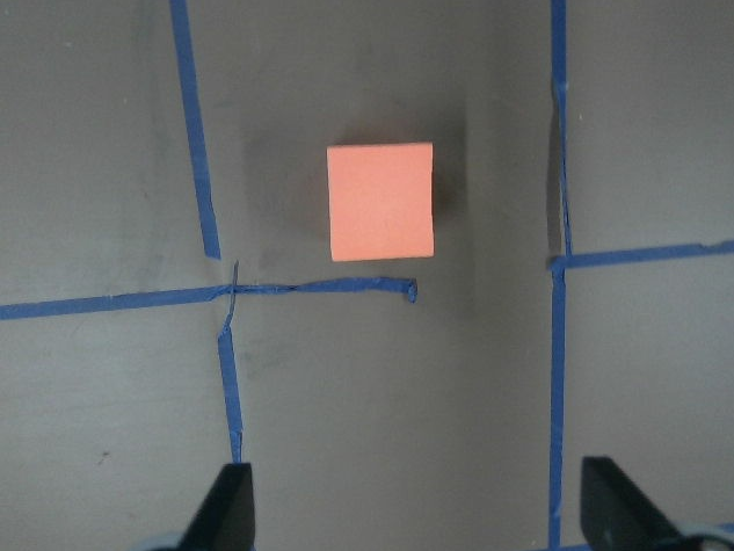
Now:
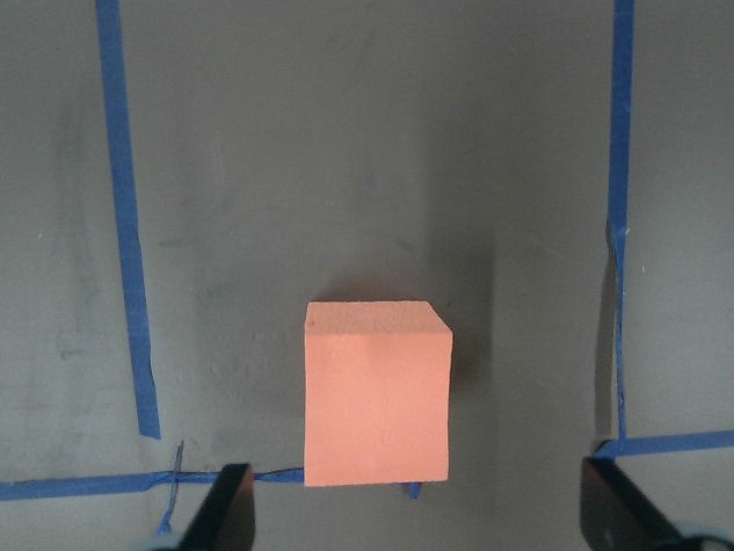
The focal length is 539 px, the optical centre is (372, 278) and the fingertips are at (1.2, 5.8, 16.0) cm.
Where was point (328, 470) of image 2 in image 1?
[349, 248]
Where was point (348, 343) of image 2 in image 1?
[358, 158]
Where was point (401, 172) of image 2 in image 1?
[392, 44]
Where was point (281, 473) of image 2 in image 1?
[311, 285]
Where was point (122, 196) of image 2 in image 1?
[184, 69]
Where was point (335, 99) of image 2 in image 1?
out of view
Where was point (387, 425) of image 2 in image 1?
[389, 214]
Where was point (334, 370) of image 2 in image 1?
[349, 176]
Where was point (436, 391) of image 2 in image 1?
[422, 189]
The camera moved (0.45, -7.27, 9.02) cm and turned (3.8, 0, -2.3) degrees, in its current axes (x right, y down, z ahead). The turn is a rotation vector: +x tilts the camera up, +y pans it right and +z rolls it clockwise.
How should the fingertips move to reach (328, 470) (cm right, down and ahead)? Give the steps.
Match in image 1: (349, 248)
Lens distortion: small
With the camera's turn undone = (349, 248) rotated by (-3.8, 0, 2.3) degrees = (350, 283)
Shift in y = 283 - 470 = -187 px
Pixels from centre = 283 - 278 = 5 px
Depth = (focal length × move down - pixels from centre × move ahead) / shift = (539 × (-7.27) - 5 × 9.02) / (-187) = (-3918.53 - 45.1) / (-187) = -3963.63 / (-187) = 21.2 cm
Right of the camera = (x - centre x) × depth / focal length = (328 - 372) × 21.2 / 539 = -1.7 cm
Down from the camera = (y - centre y) × depth / focal length = (470 - 278) × 21.2 / 539 = 7.6 cm
Offset = (right, down, depth) - fingertips = (-1.7, 7.6, 21.2) - (1.2, 5.8, 16.0) = (-2.9, 1.8, 5.2) cm
Between the fingers? no
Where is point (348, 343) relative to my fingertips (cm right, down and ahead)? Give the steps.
Match in image 1: (358, 158)
Lens distortion: small
With the camera's turn undone = (358, 158) rotated by (-3.8, 0, 2.3) degrees = (362, 195)
Shift in y = 195 - 343 = -148 px
Pixels from centre = 195 - 278 = -83 px
Depth = (focal length × move down - pixels from centre × move ahead) / shift = (539 × (-7.27) - (-83) × 9.02) / (-148) = (-3918.53 - (-748.66)) / (-148) = -3169.87 / (-148) = 21.4 cm
Right of the camera = (x - centre x) × depth / focal length = (348 - 372) × 21.4 / 539 = -1.0 cm
Down from the camera = (y - centre y) × depth / focal length = (343 - 278) × 21.4 / 539 = 2.6 cm
Offset = (right, down, depth) - fingertips = (-1.0, 2.6, 21.4) - (1.2, 5.8, 16.0) = (-2.2, -3.2, 5.4) cm
Between the fingers? no
